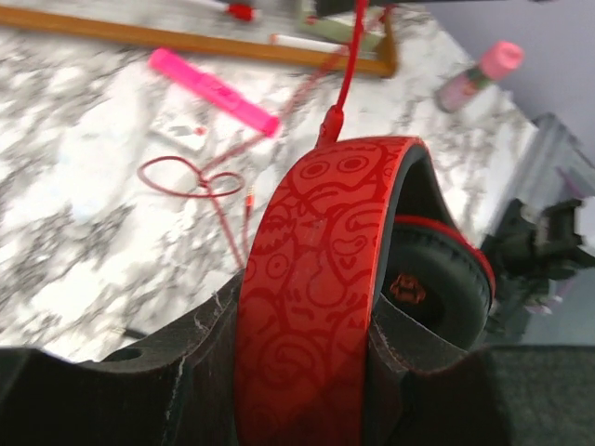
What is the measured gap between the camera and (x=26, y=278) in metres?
0.374

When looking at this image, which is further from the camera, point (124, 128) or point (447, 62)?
point (447, 62)

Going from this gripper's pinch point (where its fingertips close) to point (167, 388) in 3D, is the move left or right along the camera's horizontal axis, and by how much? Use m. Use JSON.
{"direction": "left", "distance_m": 0.022}

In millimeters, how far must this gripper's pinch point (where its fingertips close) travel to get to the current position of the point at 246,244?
311

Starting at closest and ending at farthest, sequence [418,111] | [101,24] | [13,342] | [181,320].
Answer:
[181,320], [13,342], [101,24], [418,111]

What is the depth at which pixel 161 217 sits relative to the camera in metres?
0.429

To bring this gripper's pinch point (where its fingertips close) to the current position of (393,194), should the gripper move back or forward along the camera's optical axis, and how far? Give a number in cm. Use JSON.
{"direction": "back", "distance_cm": 3.7}

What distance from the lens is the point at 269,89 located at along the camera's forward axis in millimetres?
512

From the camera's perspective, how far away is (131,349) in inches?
3.16

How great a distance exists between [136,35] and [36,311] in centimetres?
29.5

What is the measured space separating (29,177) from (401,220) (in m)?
0.365

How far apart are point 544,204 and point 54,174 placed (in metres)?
0.696

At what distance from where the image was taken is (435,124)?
0.604 m

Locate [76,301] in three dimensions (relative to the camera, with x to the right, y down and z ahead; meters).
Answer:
(-0.204, 0.073, 0.384)

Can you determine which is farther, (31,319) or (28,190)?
(28,190)

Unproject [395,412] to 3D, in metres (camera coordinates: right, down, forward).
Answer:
(0.016, 0.030, 0.063)

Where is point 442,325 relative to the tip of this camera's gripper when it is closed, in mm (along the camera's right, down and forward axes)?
(74, 33, 56)

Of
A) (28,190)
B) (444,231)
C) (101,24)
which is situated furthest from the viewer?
(101,24)

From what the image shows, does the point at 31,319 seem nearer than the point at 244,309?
No

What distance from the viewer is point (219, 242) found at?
44.4cm

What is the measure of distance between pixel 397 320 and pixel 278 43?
0.481 m

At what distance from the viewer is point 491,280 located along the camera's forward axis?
0.204m

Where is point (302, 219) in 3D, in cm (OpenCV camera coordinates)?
(0.2, -0.1, 10.9)

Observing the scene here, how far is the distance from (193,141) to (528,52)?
576 mm

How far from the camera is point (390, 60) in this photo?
0.555 meters

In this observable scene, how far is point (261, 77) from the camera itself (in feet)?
1.682

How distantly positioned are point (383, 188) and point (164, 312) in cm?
35.2
